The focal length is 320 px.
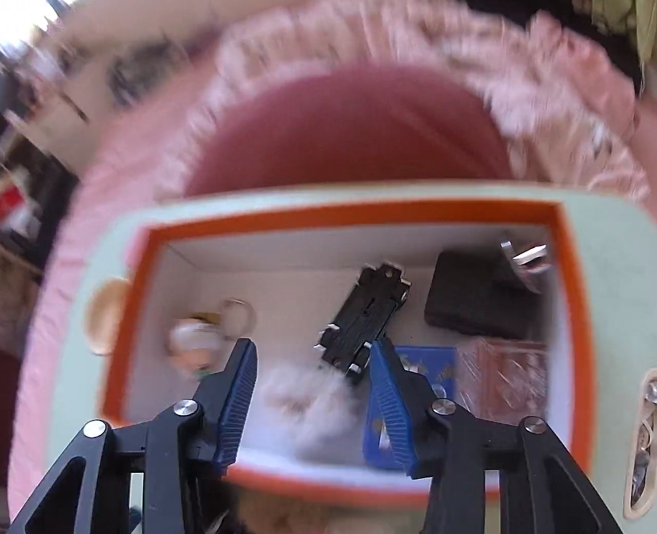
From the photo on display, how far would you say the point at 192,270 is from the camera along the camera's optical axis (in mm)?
237

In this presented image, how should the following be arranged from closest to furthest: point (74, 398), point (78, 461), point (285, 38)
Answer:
1. point (78, 461)
2. point (74, 398)
3. point (285, 38)

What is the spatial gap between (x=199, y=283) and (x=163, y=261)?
0.037 metres

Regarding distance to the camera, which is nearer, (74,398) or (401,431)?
(401,431)

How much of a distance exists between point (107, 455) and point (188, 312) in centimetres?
18.6

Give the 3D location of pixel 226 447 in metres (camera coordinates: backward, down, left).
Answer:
(-0.065, 0.045, 0.024)

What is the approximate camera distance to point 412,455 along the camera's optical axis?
64 millimetres

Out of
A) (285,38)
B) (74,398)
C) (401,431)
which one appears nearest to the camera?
(401,431)

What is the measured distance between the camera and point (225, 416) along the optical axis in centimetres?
7.2

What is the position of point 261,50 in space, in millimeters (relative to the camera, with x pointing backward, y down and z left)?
(-471, -400, 118)

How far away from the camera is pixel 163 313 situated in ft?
0.688

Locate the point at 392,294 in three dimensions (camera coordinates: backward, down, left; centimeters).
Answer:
(-19.1, 1.7, -4.0)

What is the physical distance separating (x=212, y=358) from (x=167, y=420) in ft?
0.478

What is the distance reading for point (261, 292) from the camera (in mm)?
229

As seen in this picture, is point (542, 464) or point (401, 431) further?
point (401, 431)

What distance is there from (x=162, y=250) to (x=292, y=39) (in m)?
0.477

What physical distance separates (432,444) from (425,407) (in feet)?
0.040

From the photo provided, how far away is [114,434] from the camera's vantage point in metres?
0.061

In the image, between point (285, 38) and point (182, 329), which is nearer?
point (182, 329)

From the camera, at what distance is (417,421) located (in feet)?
0.239

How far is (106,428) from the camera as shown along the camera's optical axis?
0.058 m

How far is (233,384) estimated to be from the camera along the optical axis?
0.084m
